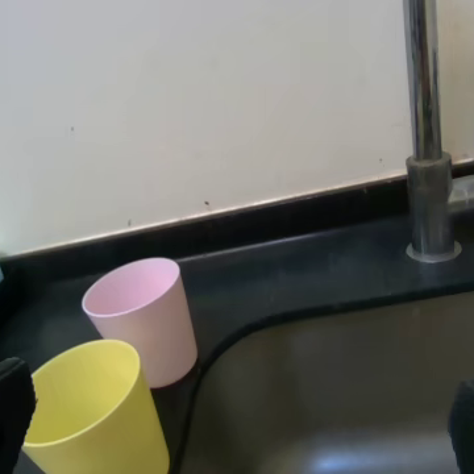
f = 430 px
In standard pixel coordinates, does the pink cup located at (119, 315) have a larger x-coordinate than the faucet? No
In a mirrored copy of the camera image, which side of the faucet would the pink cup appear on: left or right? Right
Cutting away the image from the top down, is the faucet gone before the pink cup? Yes
